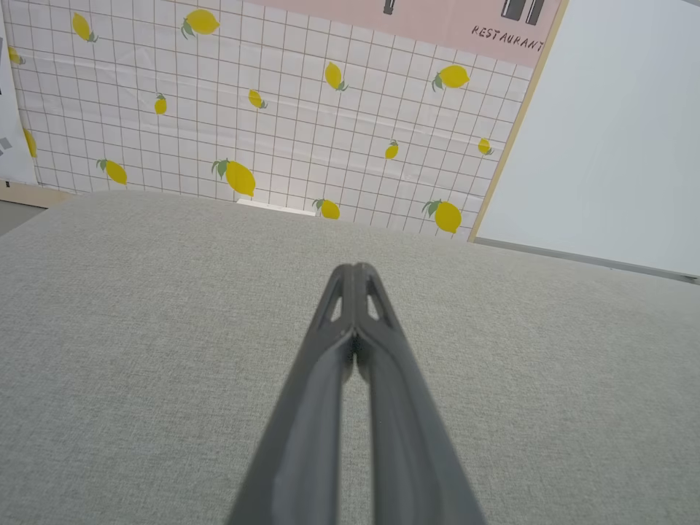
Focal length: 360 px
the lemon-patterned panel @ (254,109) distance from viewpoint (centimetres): 86.0
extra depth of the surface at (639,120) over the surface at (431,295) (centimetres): 67.8
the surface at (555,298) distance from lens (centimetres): 40.9
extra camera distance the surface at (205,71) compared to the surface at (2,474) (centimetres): 63.8
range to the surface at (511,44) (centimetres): 79.7
